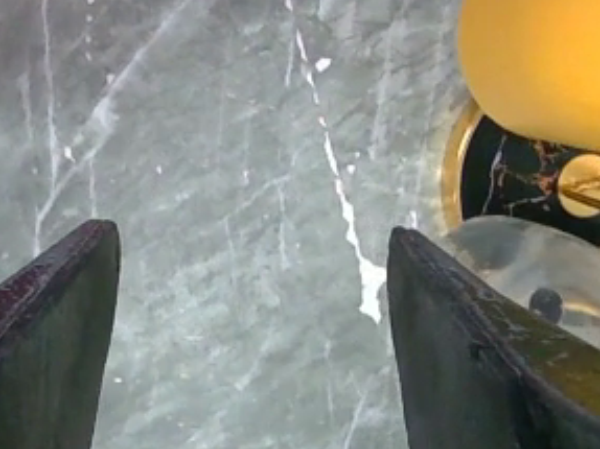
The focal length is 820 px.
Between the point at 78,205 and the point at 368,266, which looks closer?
the point at 78,205

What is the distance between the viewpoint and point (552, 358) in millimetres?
90

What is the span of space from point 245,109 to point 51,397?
0.342m

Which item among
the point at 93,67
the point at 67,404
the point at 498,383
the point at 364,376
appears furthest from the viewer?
the point at 364,376

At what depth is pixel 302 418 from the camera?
487 millimetres

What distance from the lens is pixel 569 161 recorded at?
1.500 ft

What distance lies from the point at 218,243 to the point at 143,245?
4.1cm

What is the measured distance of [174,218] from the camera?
446mm

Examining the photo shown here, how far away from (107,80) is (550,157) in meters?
0.244

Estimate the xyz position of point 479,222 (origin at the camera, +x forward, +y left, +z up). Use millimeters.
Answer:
(337, -72, 1)

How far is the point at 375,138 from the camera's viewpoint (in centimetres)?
45.6

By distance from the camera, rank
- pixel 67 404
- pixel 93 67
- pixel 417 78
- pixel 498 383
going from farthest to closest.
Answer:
pixel 417 78
pixel 93 67
pixel 67 404
pixel 498 383

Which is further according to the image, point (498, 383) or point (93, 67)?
point (93, 67)

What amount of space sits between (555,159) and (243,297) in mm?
188

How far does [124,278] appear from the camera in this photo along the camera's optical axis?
17.68 inches

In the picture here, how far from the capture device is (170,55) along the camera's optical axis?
1.397 ft

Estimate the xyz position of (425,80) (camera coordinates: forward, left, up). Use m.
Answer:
(0.453, -0.069, 0.080)

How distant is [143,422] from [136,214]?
12.0 cm

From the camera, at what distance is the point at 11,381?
90 mm

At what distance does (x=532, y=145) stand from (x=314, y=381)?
0.181m

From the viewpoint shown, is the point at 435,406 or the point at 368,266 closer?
the point at 435,406

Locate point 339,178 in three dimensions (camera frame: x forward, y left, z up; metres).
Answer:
(0.458, -0.022, 0.026)

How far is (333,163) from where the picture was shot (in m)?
0.455
